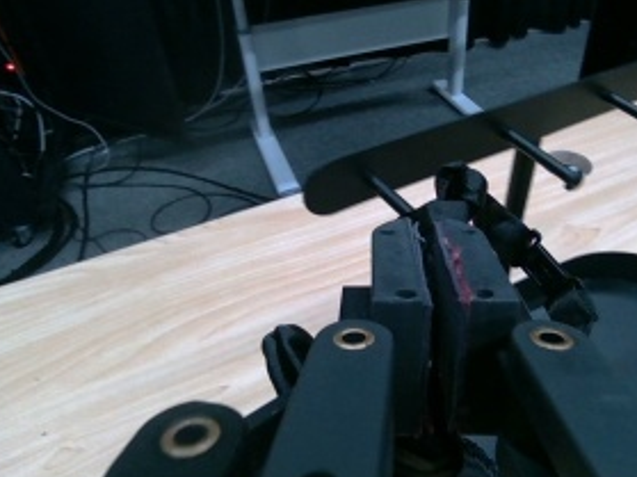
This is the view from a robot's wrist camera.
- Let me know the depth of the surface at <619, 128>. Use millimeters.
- 513 millimeters or so.
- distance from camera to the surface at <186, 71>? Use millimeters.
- Maybe 1758 millimeters.
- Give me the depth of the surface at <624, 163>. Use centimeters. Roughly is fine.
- The depth is 47 centimeters.
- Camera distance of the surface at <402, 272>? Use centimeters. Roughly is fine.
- Approximately 9 centimeters.
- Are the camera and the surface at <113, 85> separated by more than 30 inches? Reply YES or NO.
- YES.
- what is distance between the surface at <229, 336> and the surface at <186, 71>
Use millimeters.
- roughly 1577 millimeters
